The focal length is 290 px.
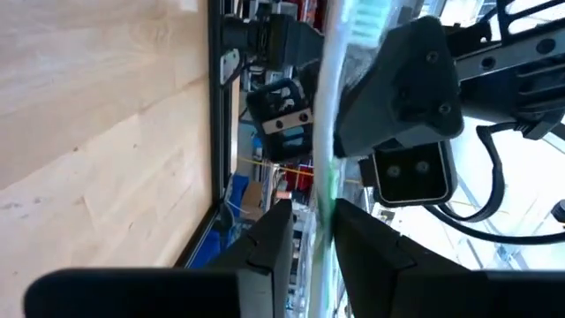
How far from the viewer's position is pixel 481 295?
0.036 meters

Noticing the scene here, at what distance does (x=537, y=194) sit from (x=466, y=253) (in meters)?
1.048

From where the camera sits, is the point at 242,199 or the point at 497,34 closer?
the point at 497,34

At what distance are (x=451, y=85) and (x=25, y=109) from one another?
268 millimetres

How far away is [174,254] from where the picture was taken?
50.2 cm

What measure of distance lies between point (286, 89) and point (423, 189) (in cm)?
11.1

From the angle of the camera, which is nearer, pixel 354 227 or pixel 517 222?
pixel 354 227

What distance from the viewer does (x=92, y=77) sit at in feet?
0.828

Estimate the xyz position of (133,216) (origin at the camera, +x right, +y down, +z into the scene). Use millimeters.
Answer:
(-189, 71, 356)

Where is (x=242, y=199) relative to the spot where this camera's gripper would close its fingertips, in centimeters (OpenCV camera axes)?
(-54.5, 47.8, 356.1)

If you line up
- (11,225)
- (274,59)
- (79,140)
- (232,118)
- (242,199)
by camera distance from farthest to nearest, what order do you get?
(242,199)
(232,118)
(274,59)
(79,140)
(11,225)

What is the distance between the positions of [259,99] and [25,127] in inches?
6.65

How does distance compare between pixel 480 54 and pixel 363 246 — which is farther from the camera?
pixel 480 54

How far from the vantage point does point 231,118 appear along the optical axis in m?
0.635

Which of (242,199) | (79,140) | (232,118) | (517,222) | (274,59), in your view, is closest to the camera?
(79,140)

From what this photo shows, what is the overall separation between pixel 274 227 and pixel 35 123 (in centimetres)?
22.8

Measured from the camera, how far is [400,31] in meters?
0.123

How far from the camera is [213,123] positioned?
1.848ft

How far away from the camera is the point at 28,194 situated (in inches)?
8.39

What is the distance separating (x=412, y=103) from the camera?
0.433 feet

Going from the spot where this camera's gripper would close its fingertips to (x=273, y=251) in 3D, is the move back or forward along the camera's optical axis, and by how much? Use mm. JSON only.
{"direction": "back", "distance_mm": 44}

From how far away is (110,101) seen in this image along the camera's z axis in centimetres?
28.1

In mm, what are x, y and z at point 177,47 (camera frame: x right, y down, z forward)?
(-146, -156, 389)

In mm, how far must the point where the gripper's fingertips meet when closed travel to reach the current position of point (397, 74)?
73

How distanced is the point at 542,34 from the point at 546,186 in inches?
122.08

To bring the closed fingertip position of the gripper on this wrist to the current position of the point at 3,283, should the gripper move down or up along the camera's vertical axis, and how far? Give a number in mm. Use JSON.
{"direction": "down", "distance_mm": 71}

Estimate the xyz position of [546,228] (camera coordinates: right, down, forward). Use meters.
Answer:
(2.186, 0.564, 2.349)
